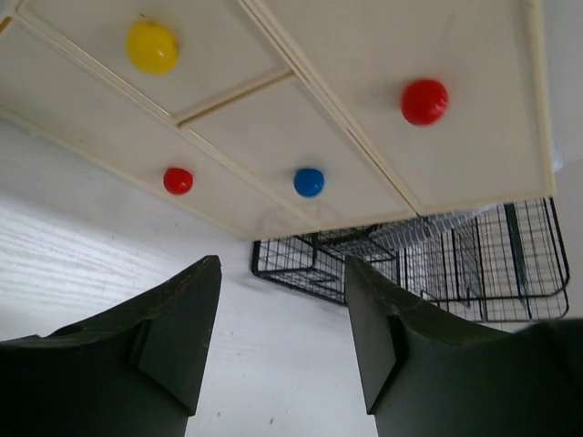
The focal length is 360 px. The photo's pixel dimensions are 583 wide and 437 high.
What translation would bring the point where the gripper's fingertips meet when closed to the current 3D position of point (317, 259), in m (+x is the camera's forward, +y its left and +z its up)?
(0.290, -0.035, -0.027)

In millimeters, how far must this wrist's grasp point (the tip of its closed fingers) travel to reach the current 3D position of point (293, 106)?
73

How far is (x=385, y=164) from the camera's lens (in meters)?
0.202

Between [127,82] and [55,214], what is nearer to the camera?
[127,82]

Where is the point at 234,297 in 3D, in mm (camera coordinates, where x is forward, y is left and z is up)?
(318, 53, -66)

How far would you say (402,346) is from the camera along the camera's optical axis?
69 millimetres

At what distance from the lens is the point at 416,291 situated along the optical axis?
682 millimetres

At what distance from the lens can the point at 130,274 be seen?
241mm

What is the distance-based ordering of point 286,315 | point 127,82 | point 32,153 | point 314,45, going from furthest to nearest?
1. point 286,315
2. point 32,153
3. point 127,82
4. point 314,45

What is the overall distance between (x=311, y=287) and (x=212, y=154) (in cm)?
25.1

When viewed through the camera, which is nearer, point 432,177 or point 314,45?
point 314,45

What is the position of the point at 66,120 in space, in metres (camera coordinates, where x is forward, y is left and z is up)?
(0.193, 0.124, 0.056)

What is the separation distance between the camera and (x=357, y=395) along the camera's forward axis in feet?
1.565

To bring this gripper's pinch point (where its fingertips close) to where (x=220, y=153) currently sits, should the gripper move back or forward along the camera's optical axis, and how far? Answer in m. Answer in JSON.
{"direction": "forward", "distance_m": 0.059}

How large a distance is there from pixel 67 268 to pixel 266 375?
204 mm

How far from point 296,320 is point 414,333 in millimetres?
337

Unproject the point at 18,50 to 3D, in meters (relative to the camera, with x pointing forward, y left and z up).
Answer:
(0.151, 0.118, 0.074)

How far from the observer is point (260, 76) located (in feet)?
0.496

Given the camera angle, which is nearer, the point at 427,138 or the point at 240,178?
the point at 427,138

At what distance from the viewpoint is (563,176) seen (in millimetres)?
766

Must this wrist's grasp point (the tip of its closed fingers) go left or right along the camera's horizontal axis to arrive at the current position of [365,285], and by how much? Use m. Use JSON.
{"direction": "right", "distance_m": 0.027}

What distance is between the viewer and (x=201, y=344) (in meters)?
0.120

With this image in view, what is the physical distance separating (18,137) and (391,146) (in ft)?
0.675

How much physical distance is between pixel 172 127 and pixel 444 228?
0.289 meters

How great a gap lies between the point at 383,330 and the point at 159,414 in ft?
0.186

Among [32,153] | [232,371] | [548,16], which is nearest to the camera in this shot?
[32,153]

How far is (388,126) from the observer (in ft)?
0.564
